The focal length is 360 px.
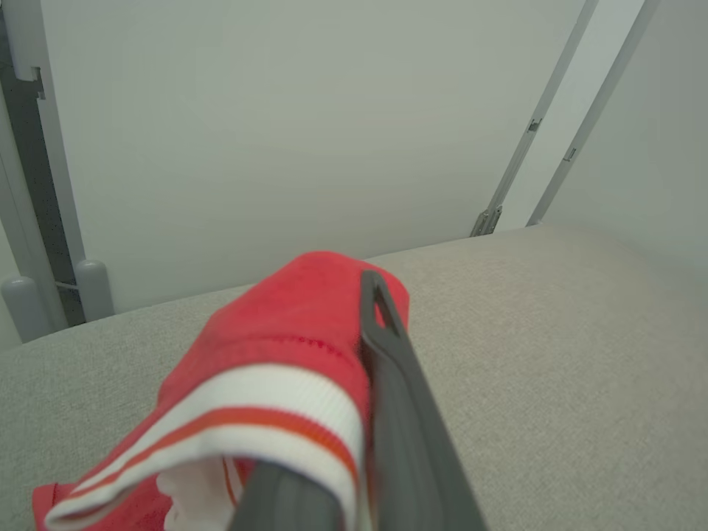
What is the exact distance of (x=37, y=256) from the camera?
0.47 meters

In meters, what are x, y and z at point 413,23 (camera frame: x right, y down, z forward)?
(0.097, -0.397, 0.580)

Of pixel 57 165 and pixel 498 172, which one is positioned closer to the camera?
pixel 57 165

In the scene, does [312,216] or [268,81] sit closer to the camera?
[268,81]

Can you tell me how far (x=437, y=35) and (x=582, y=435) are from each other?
0.64 meters

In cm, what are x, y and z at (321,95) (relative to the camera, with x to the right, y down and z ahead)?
(-5.2, -27.0, 56.9)

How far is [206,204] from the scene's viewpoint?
1.886 feet

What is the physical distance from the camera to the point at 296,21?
48.1 centimetres

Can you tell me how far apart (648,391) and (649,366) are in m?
0.05

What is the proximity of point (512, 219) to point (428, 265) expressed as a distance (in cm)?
77.6

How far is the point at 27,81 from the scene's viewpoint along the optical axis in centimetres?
36.7

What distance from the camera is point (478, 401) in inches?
11.62

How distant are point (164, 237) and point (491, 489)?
0.55 meters

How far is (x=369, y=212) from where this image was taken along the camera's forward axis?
81.0cm

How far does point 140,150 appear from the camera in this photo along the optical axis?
18.57 inches

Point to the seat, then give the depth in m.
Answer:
[556,332], 0.392 m

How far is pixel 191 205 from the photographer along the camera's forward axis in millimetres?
560

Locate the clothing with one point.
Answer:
(284, 317)

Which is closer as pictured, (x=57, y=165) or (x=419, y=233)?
(x=57, y=165)
